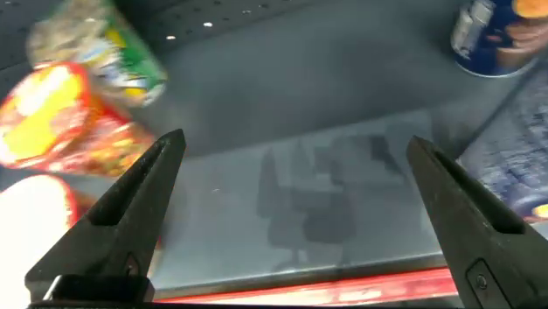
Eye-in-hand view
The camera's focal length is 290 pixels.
does the surface at (468, 205) sit closer to the lens than the surface at (53, 82) does

yes

Out of the surface at (32, 129) and the surface at (53, 222), which one is the farther away?

the surface at (32, 129)

Could you work out the distance between the surface at (53, 222) and the surface at (310, 295)?

about 18.7cm

The surface at (310, 295) — depth?

about 21.9cm

Camera distance of the surface at (99, 117)?

about 23.5cm

Straight-line distance, the surface at (468, 205) to the surface at (53, 82)?

about 29.7cm

